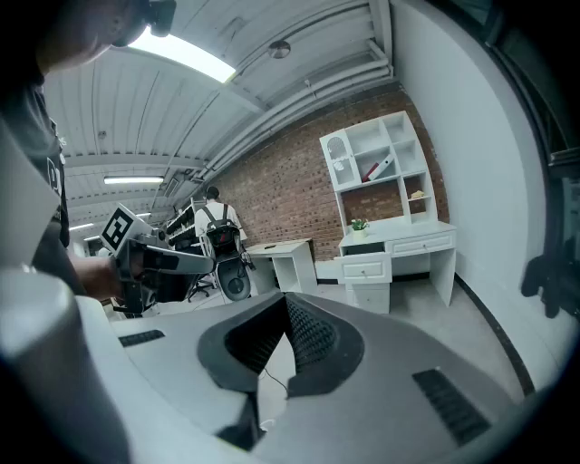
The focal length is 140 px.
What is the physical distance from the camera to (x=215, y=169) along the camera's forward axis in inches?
103.88

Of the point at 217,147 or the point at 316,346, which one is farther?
the point at 217,147

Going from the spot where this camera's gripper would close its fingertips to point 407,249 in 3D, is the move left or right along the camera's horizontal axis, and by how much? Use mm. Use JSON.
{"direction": "right", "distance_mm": 962}

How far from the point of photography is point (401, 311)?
0.97 m

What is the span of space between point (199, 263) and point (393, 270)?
2.01 m

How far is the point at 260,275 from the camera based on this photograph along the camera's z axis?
2.13 meters

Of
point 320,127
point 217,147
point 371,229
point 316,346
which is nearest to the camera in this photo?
point 316,346

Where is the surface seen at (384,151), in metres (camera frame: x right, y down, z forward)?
(1.101, -0.853, 1.227)

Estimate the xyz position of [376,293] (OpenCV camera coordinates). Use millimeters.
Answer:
(819, 599, 1047)

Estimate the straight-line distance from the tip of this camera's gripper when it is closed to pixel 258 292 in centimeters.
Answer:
221.0

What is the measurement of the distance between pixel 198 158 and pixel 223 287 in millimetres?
2950

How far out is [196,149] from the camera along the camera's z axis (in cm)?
232.0

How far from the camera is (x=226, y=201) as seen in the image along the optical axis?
2964 mm

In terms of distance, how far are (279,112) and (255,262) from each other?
2266 millimetres

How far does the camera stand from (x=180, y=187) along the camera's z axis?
10.125 ft

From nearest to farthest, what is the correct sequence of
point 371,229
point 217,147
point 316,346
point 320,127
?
1. point 316,346
2. point 371,229
3. point 320,127
4. point 217,147

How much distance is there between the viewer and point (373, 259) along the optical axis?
2.647ft

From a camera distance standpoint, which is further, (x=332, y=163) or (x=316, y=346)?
(x=332, y=163)

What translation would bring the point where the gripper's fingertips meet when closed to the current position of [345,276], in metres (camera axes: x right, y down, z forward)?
(0.440, 0.309, 0.820)

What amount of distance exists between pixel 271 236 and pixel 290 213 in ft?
1.92

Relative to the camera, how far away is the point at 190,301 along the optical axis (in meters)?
2.11

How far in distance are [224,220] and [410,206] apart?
203.6cm

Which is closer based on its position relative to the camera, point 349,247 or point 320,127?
point 349,247

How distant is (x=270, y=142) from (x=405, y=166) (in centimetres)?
201.5

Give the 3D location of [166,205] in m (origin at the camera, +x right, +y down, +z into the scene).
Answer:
(-4.341, -0.806, 3.958)

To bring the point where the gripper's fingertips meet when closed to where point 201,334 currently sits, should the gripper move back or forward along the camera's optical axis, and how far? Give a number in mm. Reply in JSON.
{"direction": "back", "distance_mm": 64}

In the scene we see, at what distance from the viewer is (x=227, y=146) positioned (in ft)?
6.64
